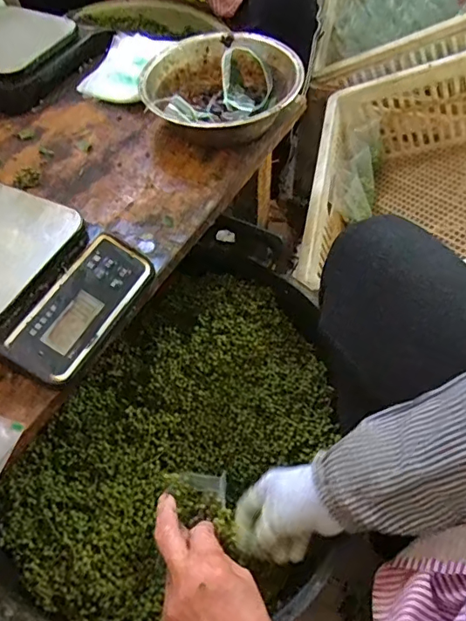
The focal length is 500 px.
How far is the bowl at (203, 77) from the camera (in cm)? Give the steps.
Edges: (138, 86), (303, 86)
True size: about 20.1 cm
Apparent size = 303 - 138 = 165 px
Distance = focal length * true size / apparent size = 500 * 20.1 / 165 = 60.9 cm
